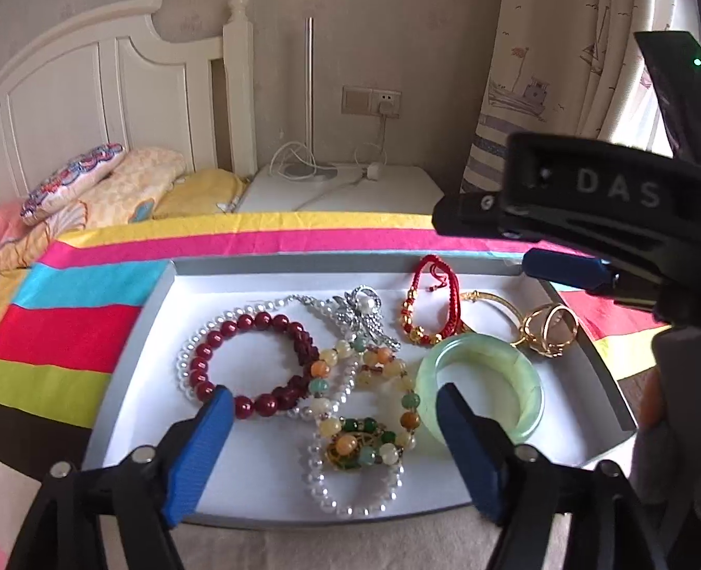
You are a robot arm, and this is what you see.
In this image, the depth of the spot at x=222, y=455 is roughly 134 millimetres.
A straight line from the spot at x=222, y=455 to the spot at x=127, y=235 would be 295 millimetres long.
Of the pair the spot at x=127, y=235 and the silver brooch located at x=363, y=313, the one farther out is the spot at x=127, y=235.
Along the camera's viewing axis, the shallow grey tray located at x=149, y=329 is 172 millimetres out.
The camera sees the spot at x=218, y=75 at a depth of 736 millimetres.
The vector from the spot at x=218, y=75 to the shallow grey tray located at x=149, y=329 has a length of 892 millimetres.
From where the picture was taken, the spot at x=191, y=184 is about 795 millimetres away.
